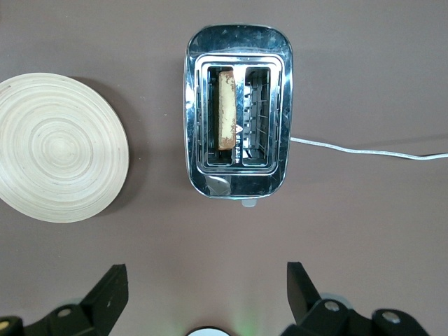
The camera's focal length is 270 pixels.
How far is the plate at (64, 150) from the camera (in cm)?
55.1
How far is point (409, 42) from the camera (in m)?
0.537
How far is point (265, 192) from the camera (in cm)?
41.4
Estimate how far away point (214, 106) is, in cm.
39.4
